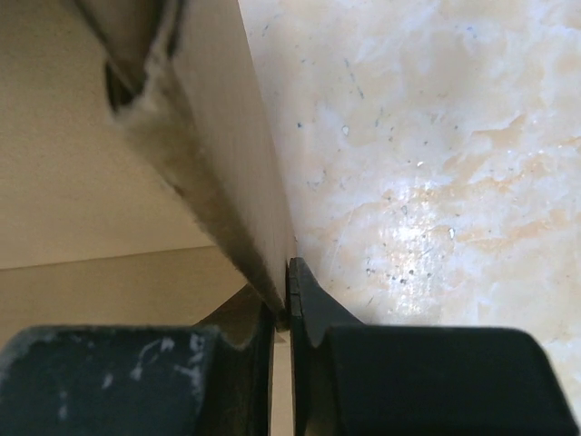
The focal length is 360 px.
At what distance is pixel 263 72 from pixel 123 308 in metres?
0.156

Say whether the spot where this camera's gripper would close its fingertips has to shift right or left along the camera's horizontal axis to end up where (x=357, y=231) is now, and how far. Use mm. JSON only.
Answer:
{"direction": "right", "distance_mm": 43}

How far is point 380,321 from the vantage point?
21.4 centimetres

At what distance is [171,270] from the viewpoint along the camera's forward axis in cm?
20.5

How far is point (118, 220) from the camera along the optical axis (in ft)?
0.599

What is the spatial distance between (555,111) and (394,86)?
86 millimetres

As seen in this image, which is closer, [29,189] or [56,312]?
[29,189]

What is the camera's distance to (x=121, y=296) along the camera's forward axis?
20.4 centimetres

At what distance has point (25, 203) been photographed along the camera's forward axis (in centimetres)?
16.6

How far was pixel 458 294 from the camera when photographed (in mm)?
207

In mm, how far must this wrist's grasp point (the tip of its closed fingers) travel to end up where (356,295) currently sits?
81

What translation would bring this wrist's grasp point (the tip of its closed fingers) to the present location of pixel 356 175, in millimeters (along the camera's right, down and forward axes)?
(41, -46, 55)

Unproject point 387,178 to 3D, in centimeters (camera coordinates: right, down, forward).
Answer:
(5.5, -2.4, 20.2)

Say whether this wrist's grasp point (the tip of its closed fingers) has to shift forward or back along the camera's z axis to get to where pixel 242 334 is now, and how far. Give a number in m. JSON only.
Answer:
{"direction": "back", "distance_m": 0.077}

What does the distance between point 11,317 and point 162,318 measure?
0.095m

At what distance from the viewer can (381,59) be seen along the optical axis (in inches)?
7.62

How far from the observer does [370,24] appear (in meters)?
0.192

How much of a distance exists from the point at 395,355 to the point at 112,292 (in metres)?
0.209

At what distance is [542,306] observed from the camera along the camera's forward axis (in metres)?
0.203

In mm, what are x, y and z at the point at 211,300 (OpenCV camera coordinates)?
(-44, 44, 197)

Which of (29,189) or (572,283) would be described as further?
(572,283)

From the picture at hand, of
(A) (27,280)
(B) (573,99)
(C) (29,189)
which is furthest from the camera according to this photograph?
(A) (27,280)

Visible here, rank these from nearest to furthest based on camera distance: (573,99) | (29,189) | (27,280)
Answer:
(29,189)
(573,99)
(27,280)

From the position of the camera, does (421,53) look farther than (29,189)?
Yes

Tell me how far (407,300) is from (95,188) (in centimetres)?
17.6

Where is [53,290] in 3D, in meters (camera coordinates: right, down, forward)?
(-0.141, 0.041, 0.210)
